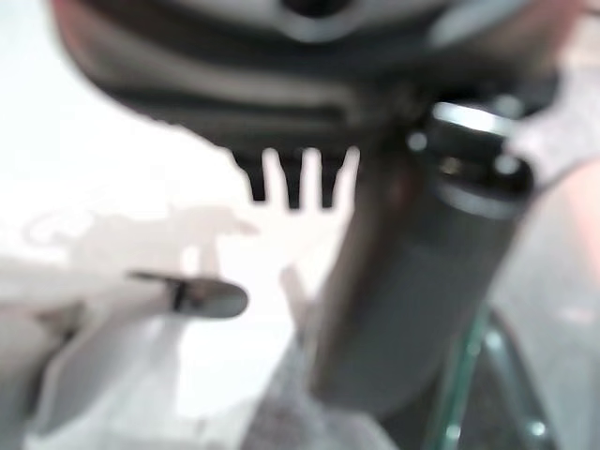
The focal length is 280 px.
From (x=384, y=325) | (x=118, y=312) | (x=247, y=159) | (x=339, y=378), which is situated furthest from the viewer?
(x=118, y=312)

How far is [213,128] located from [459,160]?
0.158ft

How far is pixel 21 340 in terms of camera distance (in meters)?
0.117

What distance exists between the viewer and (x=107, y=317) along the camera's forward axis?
17.9 centimetres

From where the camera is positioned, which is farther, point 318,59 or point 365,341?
point 365,341

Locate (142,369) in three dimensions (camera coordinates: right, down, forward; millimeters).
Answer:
(-232, 182, 385)

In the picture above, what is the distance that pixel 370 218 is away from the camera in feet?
0.204

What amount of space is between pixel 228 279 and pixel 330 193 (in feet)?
1.153

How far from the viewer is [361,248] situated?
66 millimetres

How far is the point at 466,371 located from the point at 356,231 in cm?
10.6

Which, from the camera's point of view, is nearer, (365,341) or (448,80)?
(448,80)

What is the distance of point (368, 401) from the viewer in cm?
10.7

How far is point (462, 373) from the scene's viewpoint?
0.425 feet

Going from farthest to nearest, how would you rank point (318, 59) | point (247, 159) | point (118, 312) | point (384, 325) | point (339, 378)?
point (118, 312) > point (247, 159) > point (339, 378) > point (384, 325) > point (318, 59)

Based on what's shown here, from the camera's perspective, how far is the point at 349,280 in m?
0.074

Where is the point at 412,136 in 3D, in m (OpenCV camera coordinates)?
(0.018, -0.018, 0.052)

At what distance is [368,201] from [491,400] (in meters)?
0.123

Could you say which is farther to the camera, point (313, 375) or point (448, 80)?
point (313, 375)

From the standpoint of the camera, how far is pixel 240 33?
1.49 inches

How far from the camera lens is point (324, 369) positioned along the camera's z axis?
10.1 centimetres

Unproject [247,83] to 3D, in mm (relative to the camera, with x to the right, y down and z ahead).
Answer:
(-10, -24, 44)

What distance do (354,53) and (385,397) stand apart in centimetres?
10.6

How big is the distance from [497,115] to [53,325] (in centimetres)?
19.3
